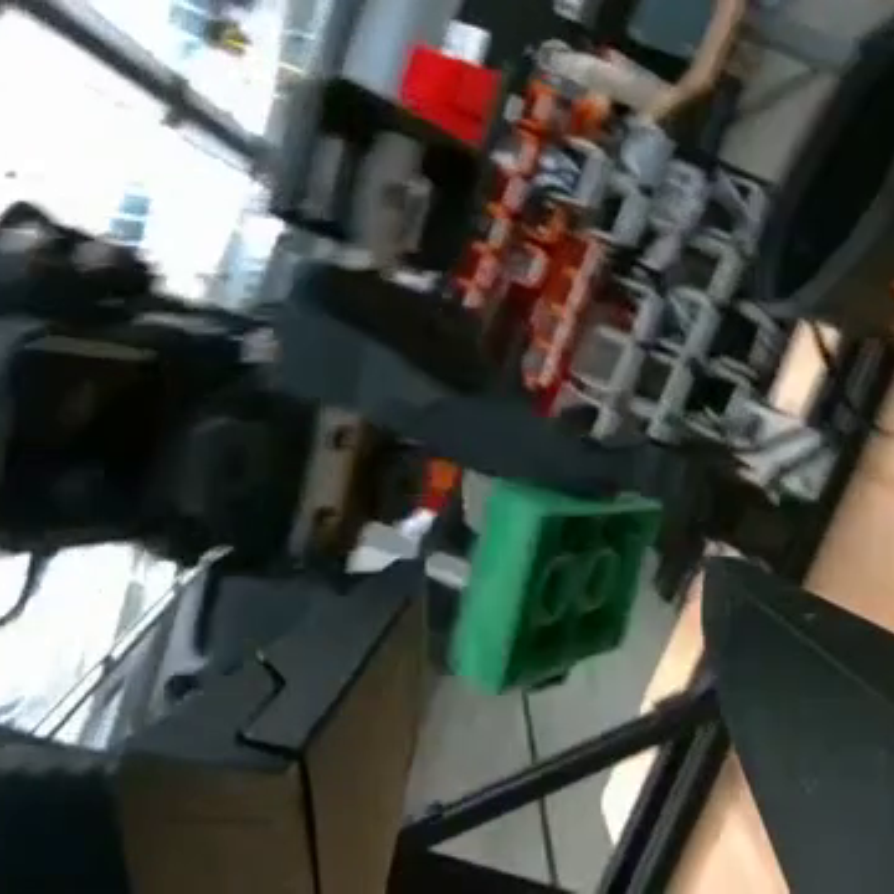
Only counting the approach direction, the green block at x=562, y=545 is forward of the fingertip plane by 1 inch.
